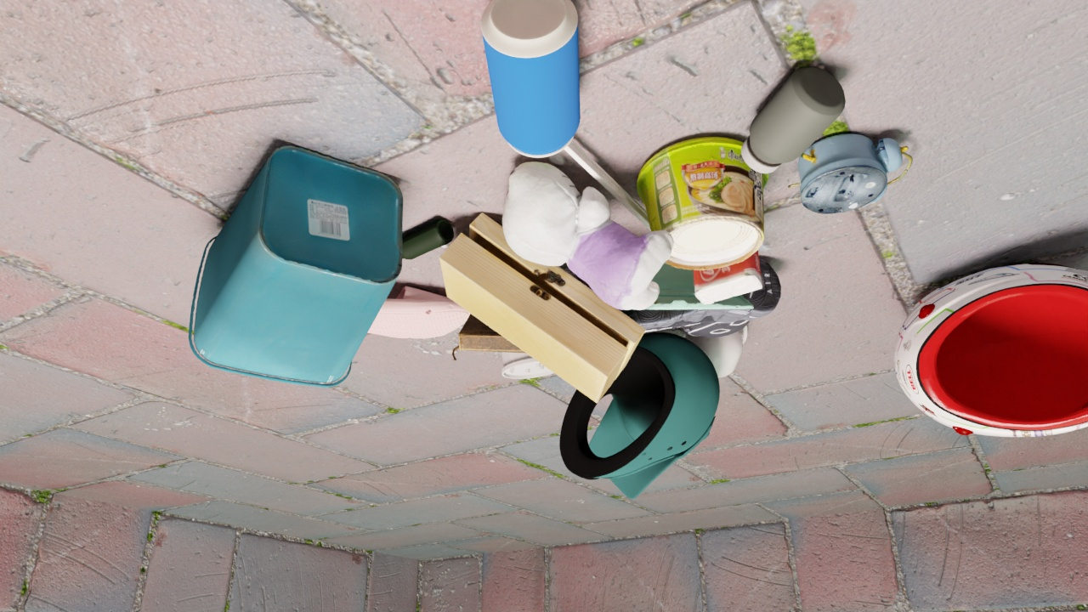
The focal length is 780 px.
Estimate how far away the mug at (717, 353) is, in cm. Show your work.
Edges: (687, 338), (747, 338)
Physical span ~ 9.4 cm
Span in the image = 747 - 687 = 60 px
Depth = focal length * physical span / span in the image = 780 * 9.4 / 60 = 122.2 cm
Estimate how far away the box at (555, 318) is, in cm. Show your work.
Edges: (450, 243), (624, 369)
Physical span ~ 26.8 cm
Span in the image = sqrt((624 - 450)**2 + (369 - 243)**2) = 215 px
Depth = focal length * physical span / span in the image = 780 * 26.8 / 215 = 97.2 cm
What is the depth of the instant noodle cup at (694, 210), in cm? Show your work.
Edges: (702, 134), (702, 270)
Physical span ~ 15.0 cm
Span in the image = 270 - 134 = 136 px
Depth = focal length * physical span / span in the image = 780 * 15.0 / 136 = 86.0 cm
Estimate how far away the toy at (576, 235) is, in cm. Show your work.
Edges: (504, 204), (659, 286)
Physical span ~ 19.5 cm
Span in the image = sqrt((659 - 504)**2 + (286 - 204)**2) = 175 px
Depth = focal length * physical span / span in the image = 780 * 19.5 / 175 = 86.9 cm
